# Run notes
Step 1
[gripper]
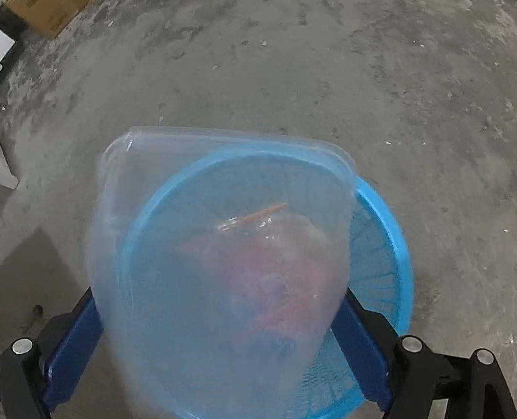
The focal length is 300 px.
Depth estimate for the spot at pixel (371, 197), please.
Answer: 21.0 cm
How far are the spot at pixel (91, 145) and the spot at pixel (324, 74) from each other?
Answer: 51.8 cm
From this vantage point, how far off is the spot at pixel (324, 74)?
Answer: 49.0 cm
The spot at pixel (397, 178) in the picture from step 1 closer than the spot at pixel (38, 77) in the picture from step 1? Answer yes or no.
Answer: yes
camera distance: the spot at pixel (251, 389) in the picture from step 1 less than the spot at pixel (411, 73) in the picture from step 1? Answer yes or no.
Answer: yes
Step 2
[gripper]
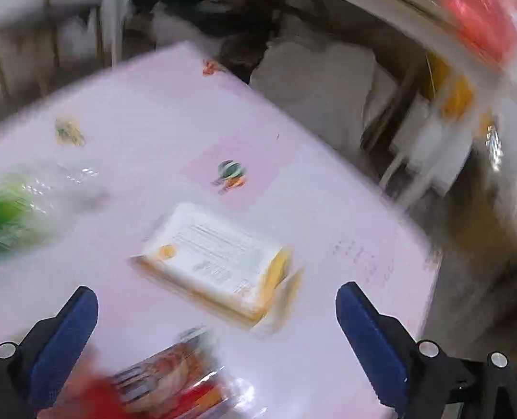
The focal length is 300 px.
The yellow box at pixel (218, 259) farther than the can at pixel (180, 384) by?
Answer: 9.5 cm
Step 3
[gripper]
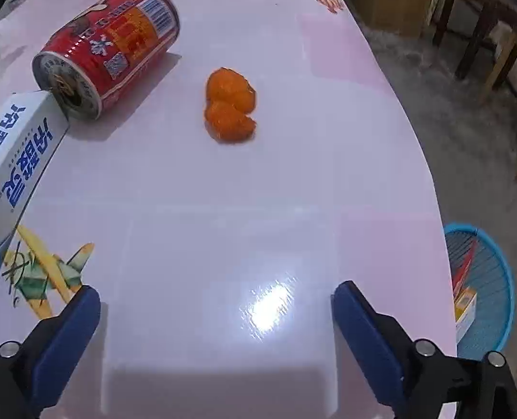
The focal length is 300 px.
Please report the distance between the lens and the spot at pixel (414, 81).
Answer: 94.4 cm
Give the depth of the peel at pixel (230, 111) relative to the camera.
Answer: 15.7 cm
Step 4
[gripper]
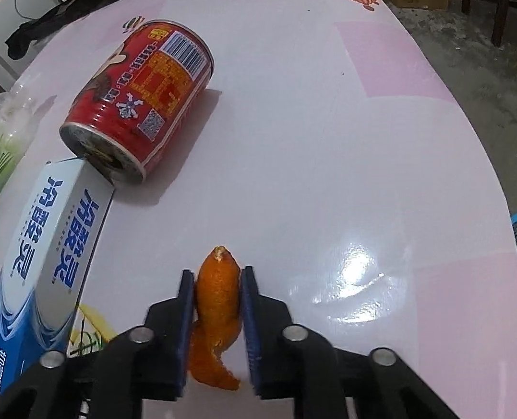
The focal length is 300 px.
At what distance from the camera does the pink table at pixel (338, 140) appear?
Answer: 15.6 cm
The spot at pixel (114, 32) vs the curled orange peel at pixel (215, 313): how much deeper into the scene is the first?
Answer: 22.6 cm
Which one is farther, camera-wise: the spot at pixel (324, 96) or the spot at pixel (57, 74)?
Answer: the spot at pixel (57, 74)
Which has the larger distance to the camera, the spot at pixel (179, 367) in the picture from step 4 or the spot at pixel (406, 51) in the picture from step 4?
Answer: the spot at pixel (406, 51) in the picture from step 4
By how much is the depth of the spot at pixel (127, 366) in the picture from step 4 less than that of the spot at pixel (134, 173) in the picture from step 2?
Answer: 25.5 cm
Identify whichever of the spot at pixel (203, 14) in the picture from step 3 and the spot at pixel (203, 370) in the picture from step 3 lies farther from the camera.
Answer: the spot at pixel (203, 14) in the picture from step 3
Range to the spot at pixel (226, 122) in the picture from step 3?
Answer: 15.5 cm
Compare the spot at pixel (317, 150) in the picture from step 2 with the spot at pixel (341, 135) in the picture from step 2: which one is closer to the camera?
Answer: the spot at pixel (317, 150) in the picture from step 2
